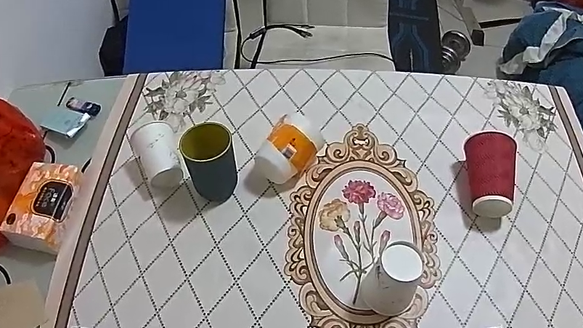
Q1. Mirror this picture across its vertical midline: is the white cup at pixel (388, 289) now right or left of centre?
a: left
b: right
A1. a

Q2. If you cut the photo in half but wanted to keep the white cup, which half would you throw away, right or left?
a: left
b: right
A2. a

